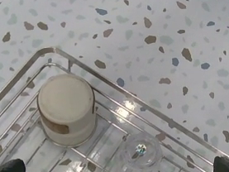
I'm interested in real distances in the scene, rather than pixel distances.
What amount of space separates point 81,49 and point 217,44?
233 millimetres

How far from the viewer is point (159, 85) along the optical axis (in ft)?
1.71

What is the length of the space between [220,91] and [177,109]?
81 millimetres

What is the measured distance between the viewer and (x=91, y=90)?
39.3 centimetres

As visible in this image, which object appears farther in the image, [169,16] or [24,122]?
[169,16]

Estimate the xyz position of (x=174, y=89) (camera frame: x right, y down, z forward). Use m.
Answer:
(0.098, 0.007, 0.519)

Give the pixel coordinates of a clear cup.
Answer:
[139, 155]

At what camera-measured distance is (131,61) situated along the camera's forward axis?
53.7 centimetres

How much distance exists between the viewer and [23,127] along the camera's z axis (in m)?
0.48

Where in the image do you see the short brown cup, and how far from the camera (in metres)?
(66, 108), 0.379 metres

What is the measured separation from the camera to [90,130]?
0.43 meters

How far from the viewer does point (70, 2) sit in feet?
1.91

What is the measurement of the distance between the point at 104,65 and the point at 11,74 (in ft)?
0.48

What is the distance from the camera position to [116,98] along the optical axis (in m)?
0.51

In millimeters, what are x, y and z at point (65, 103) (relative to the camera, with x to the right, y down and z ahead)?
(-57, 20, 382)

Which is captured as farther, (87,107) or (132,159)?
(132,159)

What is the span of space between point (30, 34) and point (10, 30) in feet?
0.11

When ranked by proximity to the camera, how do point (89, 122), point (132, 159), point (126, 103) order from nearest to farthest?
point (89, 122), point (132, 159), point (126, 103)

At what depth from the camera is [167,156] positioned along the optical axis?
474 millimetres
